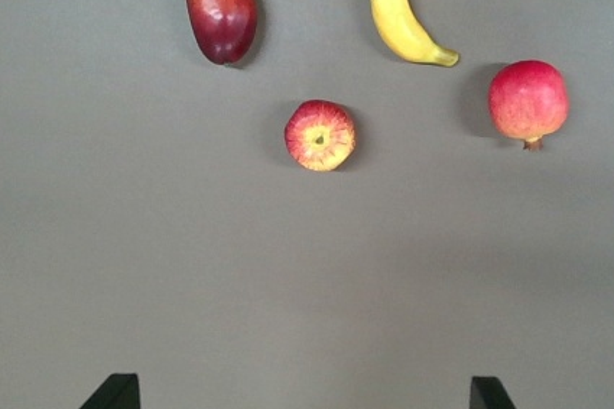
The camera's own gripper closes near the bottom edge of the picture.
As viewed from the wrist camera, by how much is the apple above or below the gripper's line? 3.4 in up
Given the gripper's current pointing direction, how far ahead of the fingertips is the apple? 15.5 in
